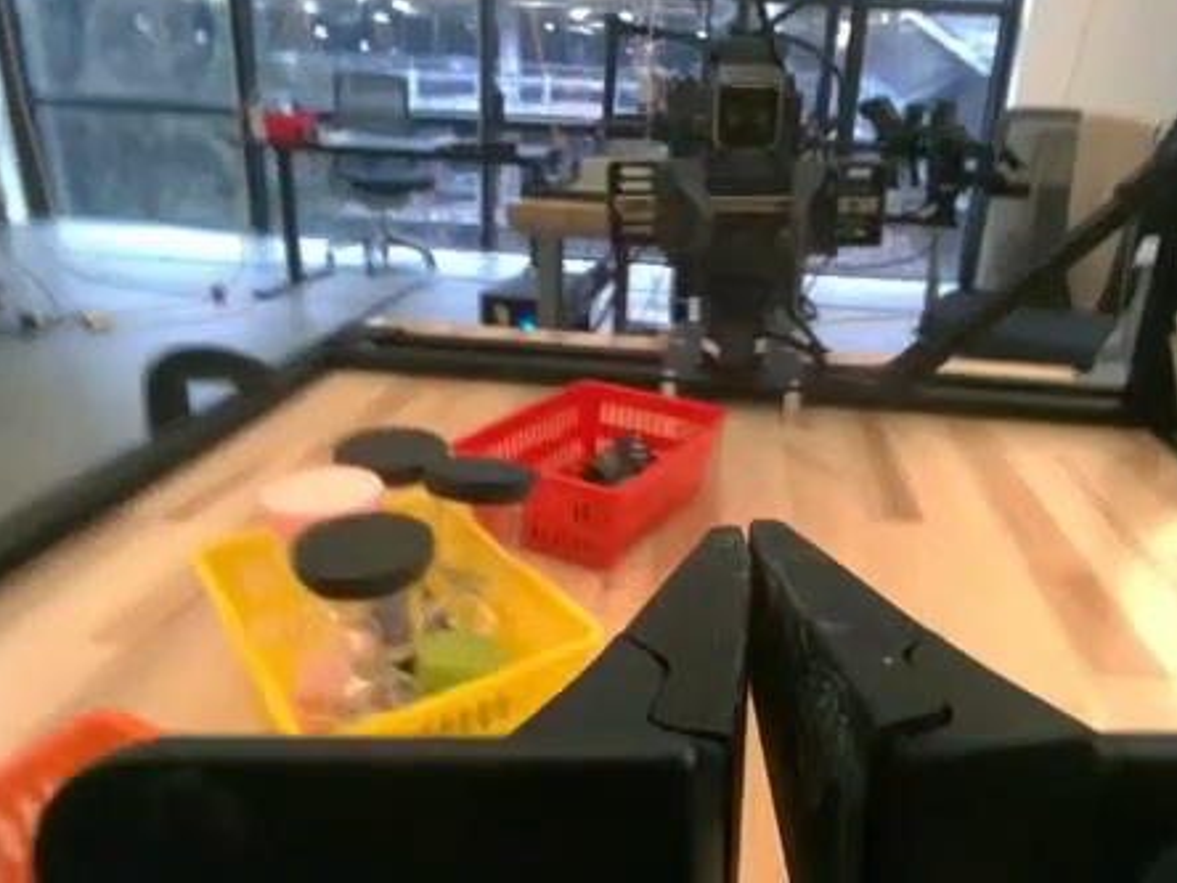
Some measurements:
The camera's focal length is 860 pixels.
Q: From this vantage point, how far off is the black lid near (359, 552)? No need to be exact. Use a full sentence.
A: From where the picture was taken, the black lid near (359, 552) is about 0.28 m away.
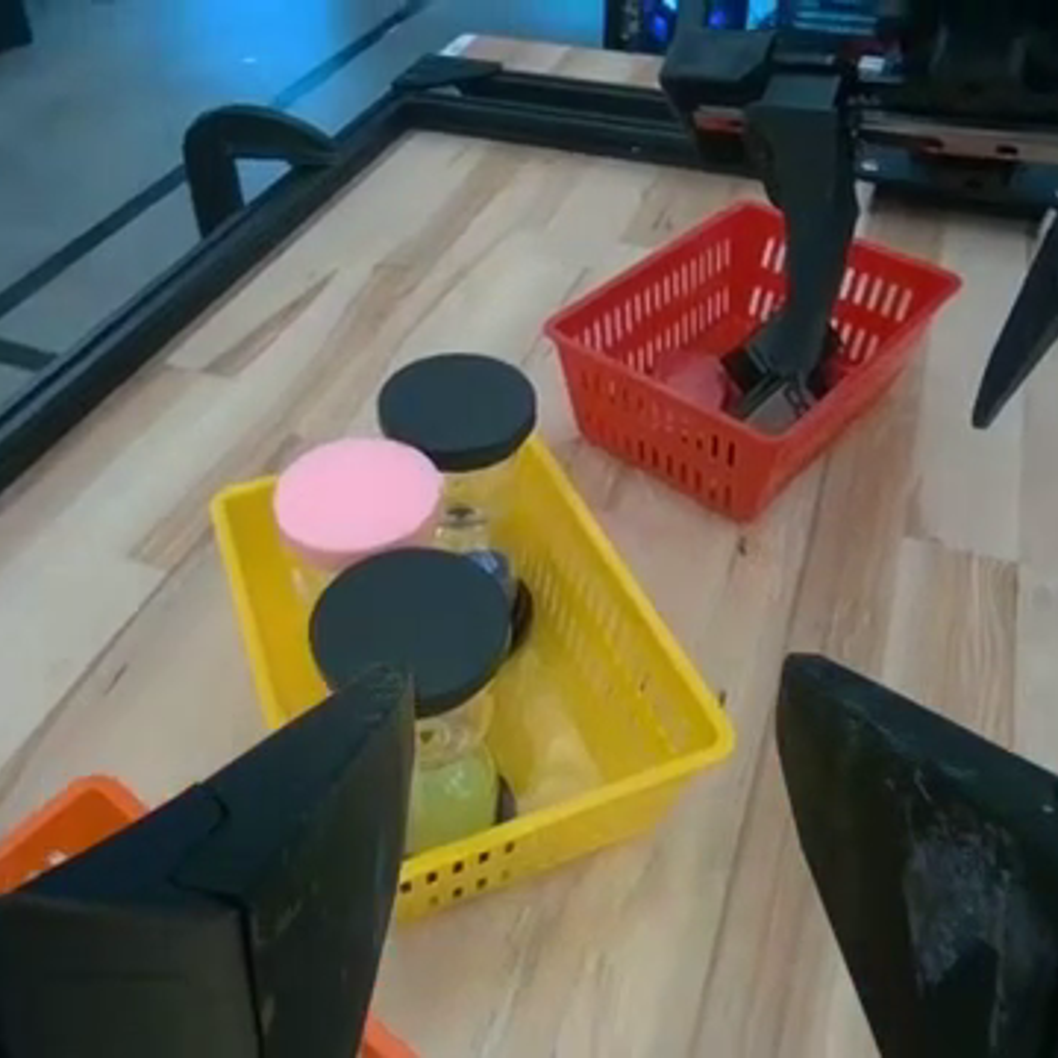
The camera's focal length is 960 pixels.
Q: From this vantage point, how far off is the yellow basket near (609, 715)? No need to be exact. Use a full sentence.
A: From where the picture was taken, the yellow basket near (609, 715) is about 0.31 m away.
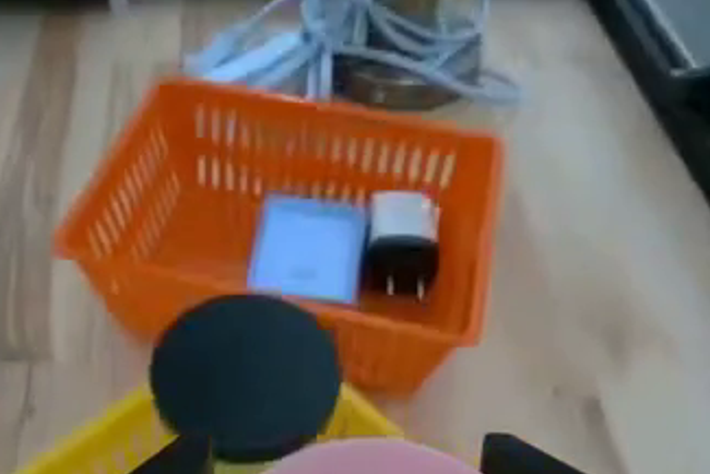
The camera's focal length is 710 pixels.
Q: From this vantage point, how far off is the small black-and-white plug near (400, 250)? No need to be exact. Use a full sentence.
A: From where the picture was taken, the small black-and-white plug near (400, 250) is about 0.29 m away.
